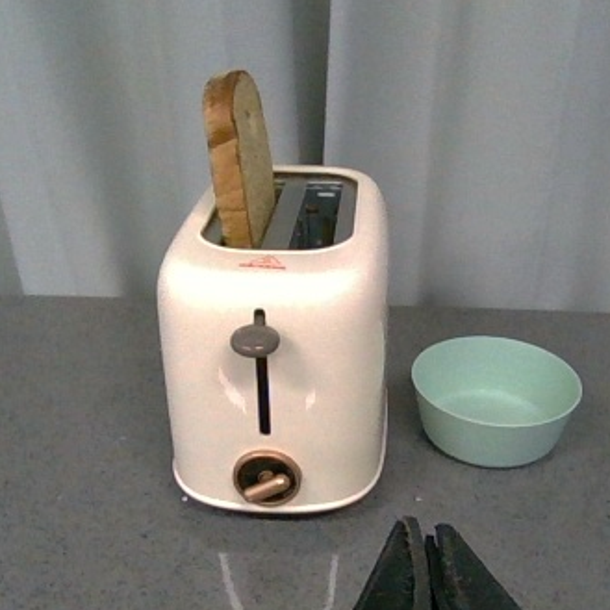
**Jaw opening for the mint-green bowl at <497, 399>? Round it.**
11 cm.

